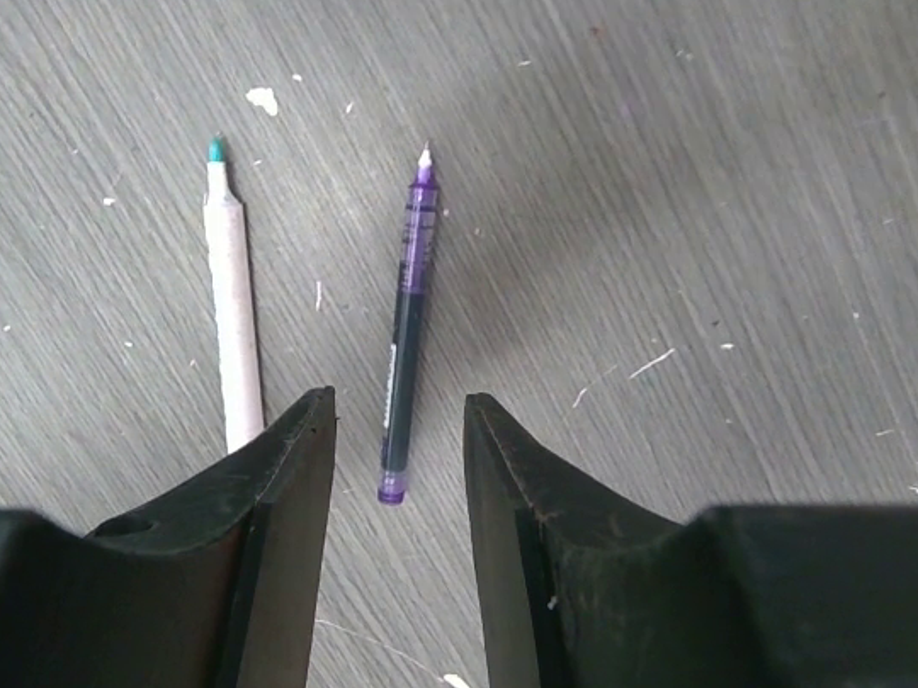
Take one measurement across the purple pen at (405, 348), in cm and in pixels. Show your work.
Actual span ~ 12.2 cm
Edges: (388, 504), (428, 146)
Span in pixels = sqrt((428 - 388)**2 + (504 - 146)**2) = 360 px
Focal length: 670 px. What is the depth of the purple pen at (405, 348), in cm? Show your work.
Distance from the camera = focal length * actual span / span in pixels = 670 * 12.2 / 360 = 22.7 cm
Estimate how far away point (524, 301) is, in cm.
22.2
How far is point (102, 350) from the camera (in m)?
0.23
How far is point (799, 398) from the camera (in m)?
0.22
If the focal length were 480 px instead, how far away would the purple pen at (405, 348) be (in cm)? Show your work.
Distance from the camera = focal length * actual span / span in pixels = 480 * 12.2 / 360 = 16.3 cm
